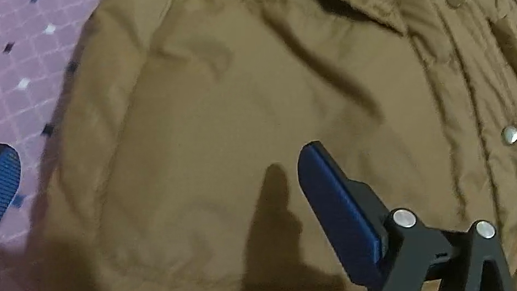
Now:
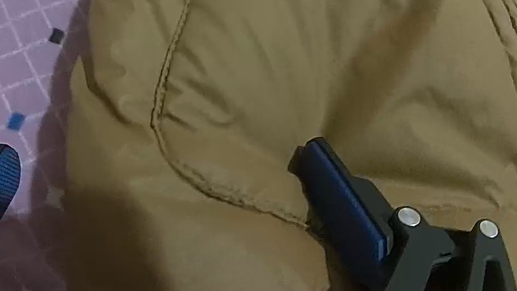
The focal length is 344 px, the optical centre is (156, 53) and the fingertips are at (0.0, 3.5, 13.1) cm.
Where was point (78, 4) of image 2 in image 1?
[60, 101]
